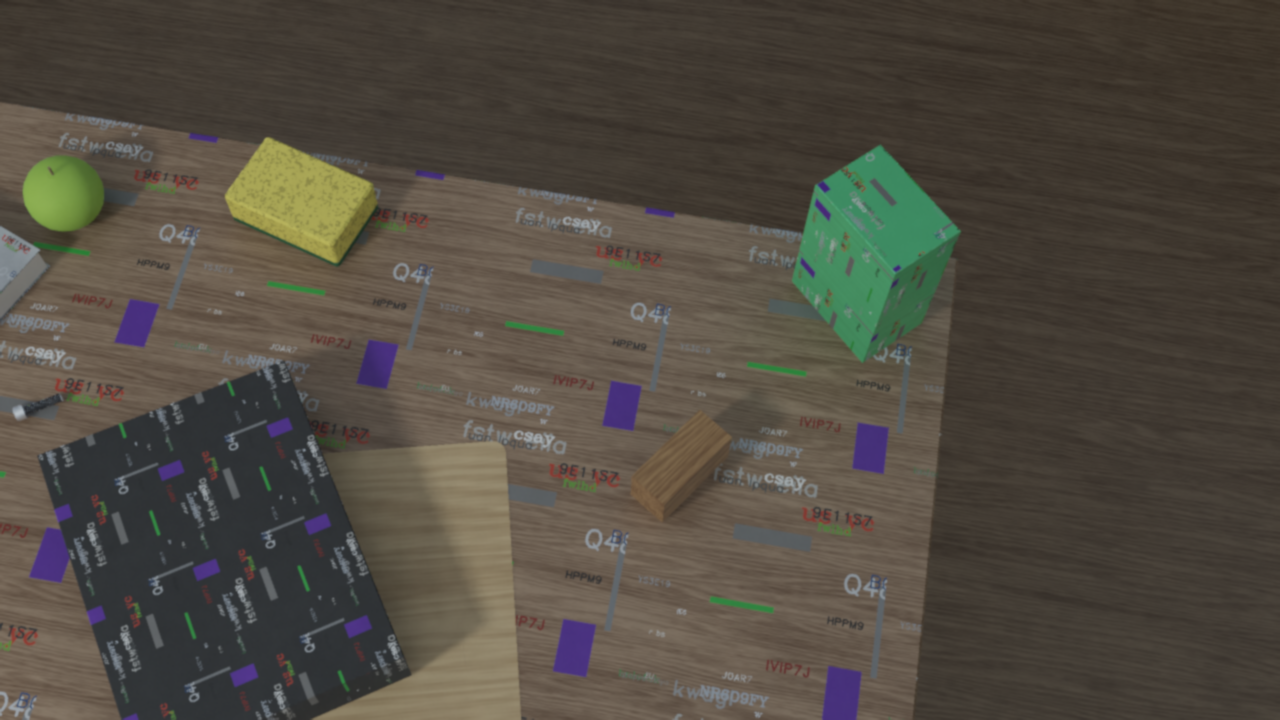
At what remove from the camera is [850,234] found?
1.167 meters

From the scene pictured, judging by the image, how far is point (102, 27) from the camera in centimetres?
237.4

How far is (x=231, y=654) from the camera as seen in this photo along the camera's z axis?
1.102m

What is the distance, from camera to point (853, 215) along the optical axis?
116.1 cm

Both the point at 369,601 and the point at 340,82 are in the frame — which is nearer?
the point at 369,601

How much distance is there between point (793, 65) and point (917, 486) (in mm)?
1278

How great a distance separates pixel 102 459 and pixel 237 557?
5.33 inches

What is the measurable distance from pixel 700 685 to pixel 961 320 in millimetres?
1157

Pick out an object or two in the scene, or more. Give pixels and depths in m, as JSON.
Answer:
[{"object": "sponge", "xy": [302, 201], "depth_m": 1.287}, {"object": "box", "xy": [872, 252], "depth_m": 1.153}]

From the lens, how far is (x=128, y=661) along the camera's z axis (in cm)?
109.8

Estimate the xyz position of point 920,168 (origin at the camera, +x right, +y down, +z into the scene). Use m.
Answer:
(0.424, -0.289, 2.303)

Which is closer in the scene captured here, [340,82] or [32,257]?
[32,257]

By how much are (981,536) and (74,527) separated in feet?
4.174

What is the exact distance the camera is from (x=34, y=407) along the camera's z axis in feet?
4.038

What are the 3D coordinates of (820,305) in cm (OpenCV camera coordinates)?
(15.2, -4.6, 128.7)

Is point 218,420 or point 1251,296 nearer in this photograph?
point 218,420

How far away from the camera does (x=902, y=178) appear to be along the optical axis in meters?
1.177

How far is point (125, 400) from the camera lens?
4.087ft
